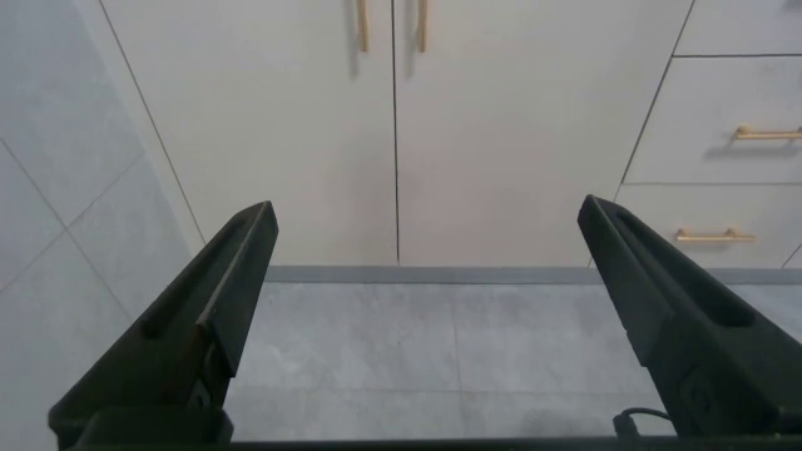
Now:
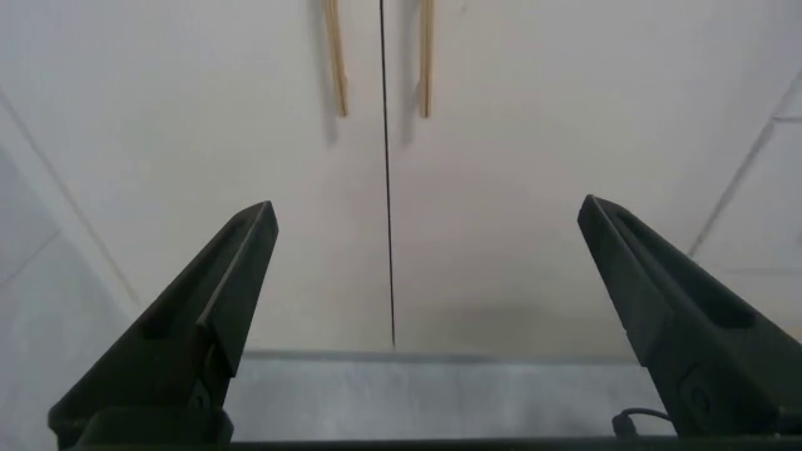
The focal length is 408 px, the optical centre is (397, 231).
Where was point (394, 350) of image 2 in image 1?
[398, 264]
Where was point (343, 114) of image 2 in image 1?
[364, 50]
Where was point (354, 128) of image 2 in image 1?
[371, 65]
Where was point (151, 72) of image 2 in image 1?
[231, 19]
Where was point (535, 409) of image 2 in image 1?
[514, 318]
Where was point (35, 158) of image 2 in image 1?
[139, 87]
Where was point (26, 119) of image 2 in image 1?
[138, 56]
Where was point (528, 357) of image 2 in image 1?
[509, 282]
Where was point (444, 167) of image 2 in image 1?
[435, 95]
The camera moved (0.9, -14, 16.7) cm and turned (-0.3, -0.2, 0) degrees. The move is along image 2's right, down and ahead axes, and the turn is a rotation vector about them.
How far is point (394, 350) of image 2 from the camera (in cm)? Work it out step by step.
Same point in image 1: (398, 264)
Lens distortion: small
Without the rotation = (398, 264) rotated by (0.3, 0.2, 0) degrees = (399, 262)
Parallax in y = 262 - 350 = -88 px
Pixels from centre = 262 - 231 = 31 px
Depth = (focal length × move down - pixels from centre × move ahead) / parallax = (408 × (-14) - 31 × 16.7) / (-88) = (-5712 - 517.7) / (-88) = -6229.7 / (-88) = 70.8 cm
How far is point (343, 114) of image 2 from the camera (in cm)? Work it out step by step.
Same point in image 1: (364, 50)
Lens distortion: small
Without the rotation = (364, 50) rotated by (0.3, 0.2, 0) degrees = (365, 47)
Parallax in y = 47 - 114 = -67 px
Pixels from centre = 47 - 231 = -184 px
Depth = (focal length × move down - pixels from centre × move ahead) / parallax = (408 × (-14) - (-184) × 16.7) / (-67) = (-5712 - (-3072.8)) / (-67) = -2639.2 / (-67) = 39.4 cm
